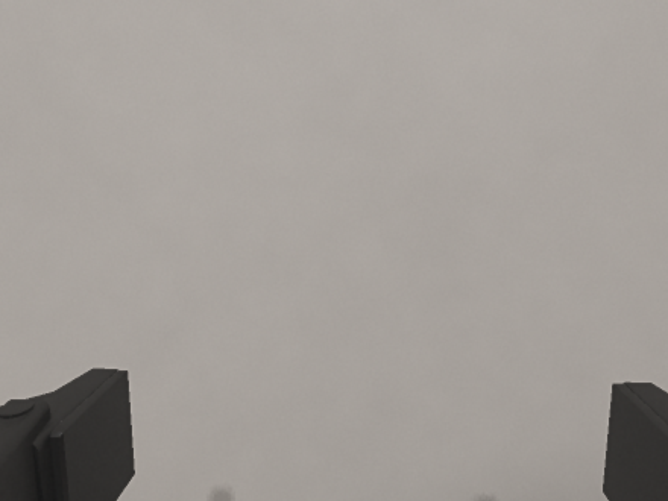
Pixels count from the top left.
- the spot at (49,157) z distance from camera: 186 mm
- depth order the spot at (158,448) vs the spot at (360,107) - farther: the spot at (158,448)
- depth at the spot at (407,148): 174 mm
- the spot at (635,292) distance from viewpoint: 179 mm
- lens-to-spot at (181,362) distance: 200 mm
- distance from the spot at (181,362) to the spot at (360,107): 122 mm
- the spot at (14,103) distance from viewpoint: 183 mm
